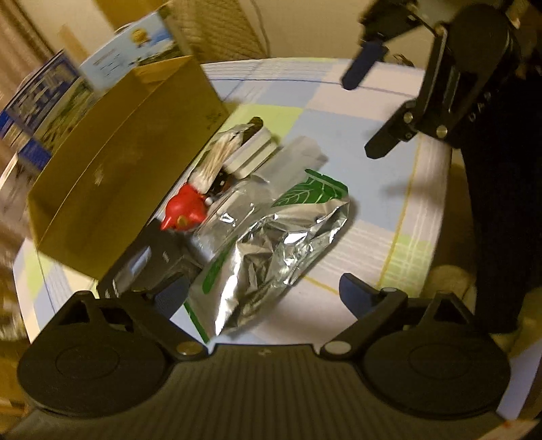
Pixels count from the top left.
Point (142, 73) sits 39.8 centimetres from the camera.
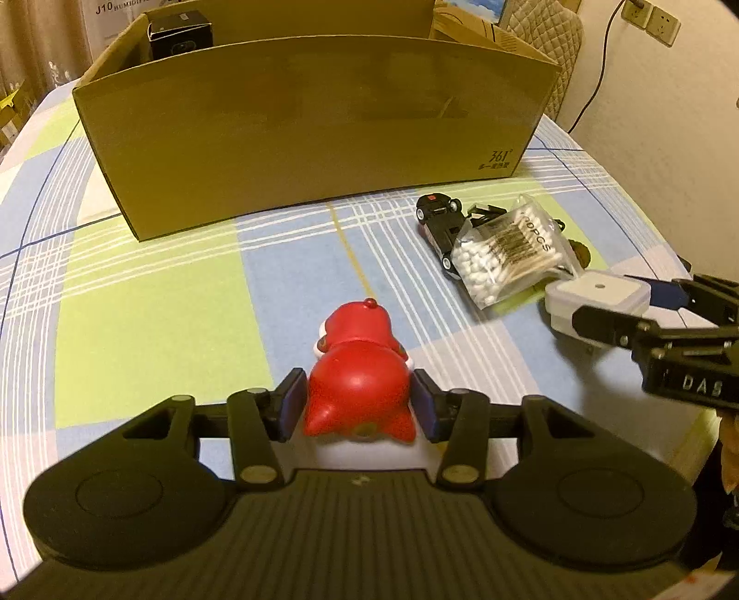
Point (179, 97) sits 14.1 centimetres from the camera.
